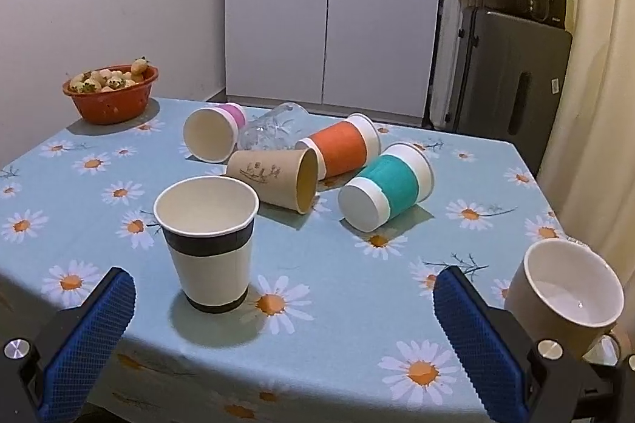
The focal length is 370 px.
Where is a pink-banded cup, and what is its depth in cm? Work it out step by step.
Location: (213, 130)
Opposite edges: (186, 119), (238, 140)
Span in the image = sqrt((238 - 186)^2 + (140 - 119)^2) = 56 px
True span ≈ 7.7 cm
Depth = focal length * true span / span in the image = 370 * 7.7 / 56 = 50.9 cm
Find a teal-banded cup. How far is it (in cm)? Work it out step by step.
Location: (385, 191)
Opposite edges: (369, 162), (401, 213)
Span in the image = sqrt((401 - 369)^2 + (213 - 162)^2) = 60 px
True span ≈ 6.2 cm
Depth = focal length * true span / span in the image = 370 * 6.2 / 60 = 38.2 cm
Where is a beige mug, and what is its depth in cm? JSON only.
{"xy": [567, 297], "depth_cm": 23.4}
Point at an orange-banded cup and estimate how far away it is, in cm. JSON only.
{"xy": [340, 146], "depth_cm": 44.2}
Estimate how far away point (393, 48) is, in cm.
159.2
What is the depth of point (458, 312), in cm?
8.9
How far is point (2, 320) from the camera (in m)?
0.329
